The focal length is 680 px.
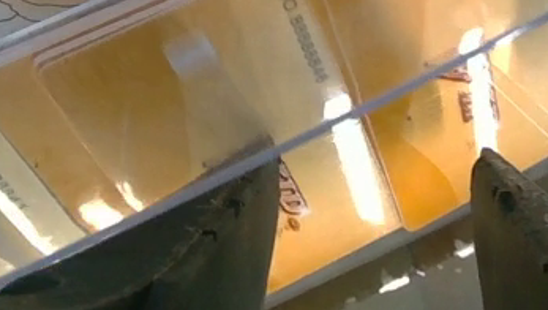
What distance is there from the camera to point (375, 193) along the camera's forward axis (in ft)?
0.58

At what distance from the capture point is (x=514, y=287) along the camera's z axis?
0.10m

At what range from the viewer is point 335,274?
0.21m

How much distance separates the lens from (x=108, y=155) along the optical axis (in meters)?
0.14

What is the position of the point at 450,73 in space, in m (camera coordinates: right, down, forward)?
(0.041, -0.018, 0.151)

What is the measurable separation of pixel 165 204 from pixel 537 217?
7.9 cm

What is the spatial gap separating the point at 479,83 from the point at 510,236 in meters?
0.07

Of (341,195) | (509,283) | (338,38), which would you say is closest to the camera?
(509,283)

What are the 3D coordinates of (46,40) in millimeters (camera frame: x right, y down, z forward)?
(-43, -22, 136)

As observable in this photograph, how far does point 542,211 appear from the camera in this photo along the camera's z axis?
10.0 centimetres

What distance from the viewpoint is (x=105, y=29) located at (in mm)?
133

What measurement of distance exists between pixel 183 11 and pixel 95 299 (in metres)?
0.07

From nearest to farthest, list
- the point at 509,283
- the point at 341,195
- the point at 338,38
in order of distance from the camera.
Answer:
the point at 509,283
the point at 338,38
the point at 341,195

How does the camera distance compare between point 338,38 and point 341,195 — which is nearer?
point 338,38

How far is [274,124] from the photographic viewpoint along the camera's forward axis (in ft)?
0.47

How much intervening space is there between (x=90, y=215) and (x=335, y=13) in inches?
2.54

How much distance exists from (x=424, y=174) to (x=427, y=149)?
10 mm

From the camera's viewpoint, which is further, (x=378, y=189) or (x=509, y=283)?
(x=378, y=189)

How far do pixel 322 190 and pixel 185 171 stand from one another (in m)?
0.04

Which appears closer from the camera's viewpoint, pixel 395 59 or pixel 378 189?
pixel 395 59

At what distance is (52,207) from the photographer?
14.5 centimetres

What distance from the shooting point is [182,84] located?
0.14m

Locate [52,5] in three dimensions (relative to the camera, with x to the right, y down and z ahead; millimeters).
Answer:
(-42, -29, 136)
